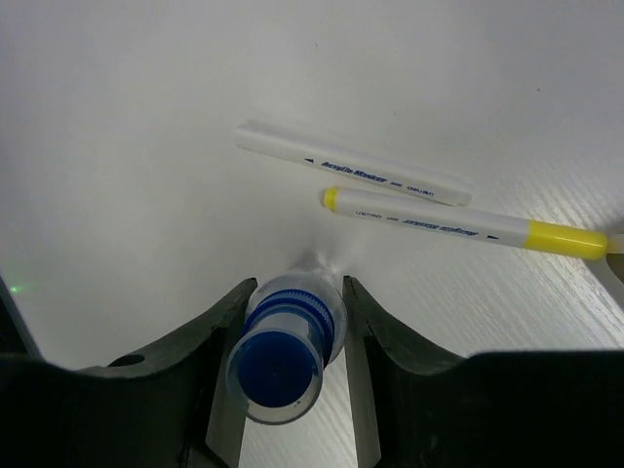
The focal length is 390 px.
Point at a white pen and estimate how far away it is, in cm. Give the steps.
Location: (258, 136)
Opposite edges: (236, 130), (471, 196)
Apparent size = √((471 - 236)² + (196 - 130)²) = 244 px
Physical size ≈ 12.3 cm
Depth = focal length · physical size / apparent size = 390 · 12.3 / 244 = 19.7 cm
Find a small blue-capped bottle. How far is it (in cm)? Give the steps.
Location: (295, 317)
Opposite edges: (244, 326), (334, 358)
Apparent size = √((334 - 244)² + (358 - 326)²) = 96 px
Physical size ≈ 2.7 cm
Depth = focal length · physical size / apparent size = 390 · 2.7 / 96 = 11.0 cm
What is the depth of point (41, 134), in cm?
24.8
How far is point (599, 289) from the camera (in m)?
0.16
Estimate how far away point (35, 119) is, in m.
0.25
